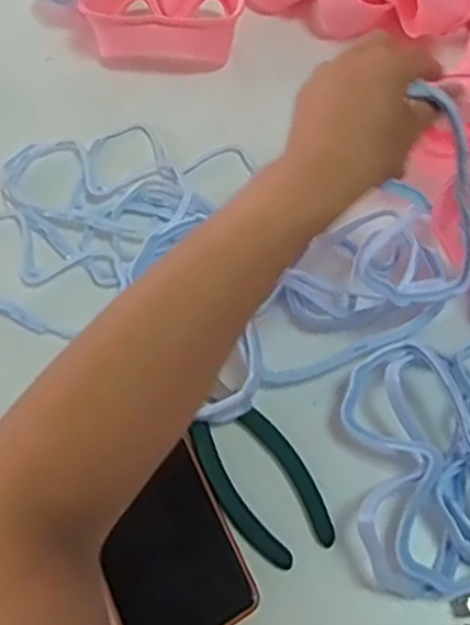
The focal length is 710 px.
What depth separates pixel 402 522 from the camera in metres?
0.473

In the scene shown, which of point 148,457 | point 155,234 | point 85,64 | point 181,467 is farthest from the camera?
point 85,64

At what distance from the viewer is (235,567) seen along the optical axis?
482 mm

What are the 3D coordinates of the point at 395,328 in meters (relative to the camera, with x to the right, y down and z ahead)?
(0.115, 0.011, 0.511)

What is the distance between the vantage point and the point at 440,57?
0.641 m

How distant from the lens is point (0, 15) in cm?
69.3

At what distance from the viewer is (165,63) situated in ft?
2.113

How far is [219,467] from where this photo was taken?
0.507 metres

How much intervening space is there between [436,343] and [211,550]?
0.206 m

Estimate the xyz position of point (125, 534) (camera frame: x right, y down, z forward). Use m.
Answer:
(-0.064, 0.131, 0.485)

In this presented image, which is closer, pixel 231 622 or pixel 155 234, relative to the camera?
pixel 231 622

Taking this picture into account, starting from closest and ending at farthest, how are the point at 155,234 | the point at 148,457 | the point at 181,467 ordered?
the point at 148,457, the point at 181,467, the point at 155,234

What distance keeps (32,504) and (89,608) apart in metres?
0.044

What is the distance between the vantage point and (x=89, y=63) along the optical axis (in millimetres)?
665

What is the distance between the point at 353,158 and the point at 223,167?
250 mm

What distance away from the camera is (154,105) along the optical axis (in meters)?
0.640

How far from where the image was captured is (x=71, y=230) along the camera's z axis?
1.913 feet

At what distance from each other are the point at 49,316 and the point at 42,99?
0.737 feet

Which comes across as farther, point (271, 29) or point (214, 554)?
point (271, 29)

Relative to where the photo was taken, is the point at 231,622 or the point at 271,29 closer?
the point at 231,622

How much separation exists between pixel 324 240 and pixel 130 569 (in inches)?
9.65

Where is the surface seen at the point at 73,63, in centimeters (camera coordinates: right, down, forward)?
(-15.4, -23.6, 66.9)
